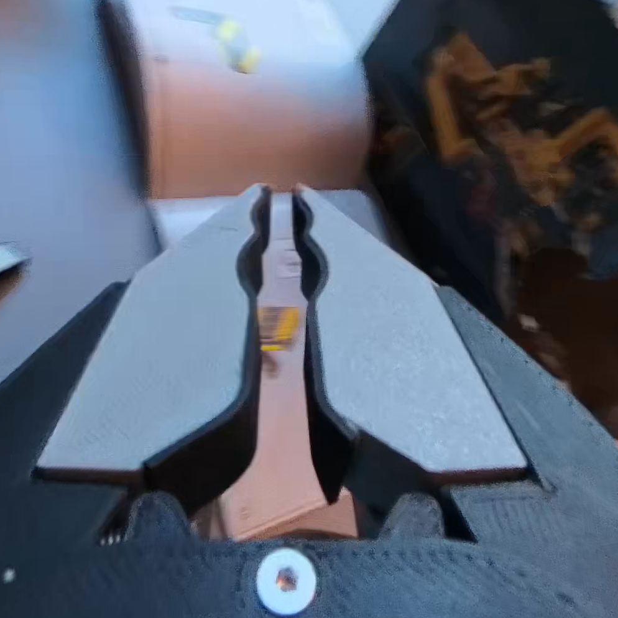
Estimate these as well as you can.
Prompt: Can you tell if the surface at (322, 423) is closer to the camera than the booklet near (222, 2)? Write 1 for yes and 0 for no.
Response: 1

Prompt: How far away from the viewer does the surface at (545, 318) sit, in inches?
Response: 7.5 in

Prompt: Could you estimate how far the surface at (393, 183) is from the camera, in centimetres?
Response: 23.4 cm

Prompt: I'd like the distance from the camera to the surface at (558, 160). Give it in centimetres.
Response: 16.6 cm

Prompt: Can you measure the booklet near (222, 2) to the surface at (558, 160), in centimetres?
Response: 14.2 cm

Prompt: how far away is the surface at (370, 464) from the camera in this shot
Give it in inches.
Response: 2.9 in

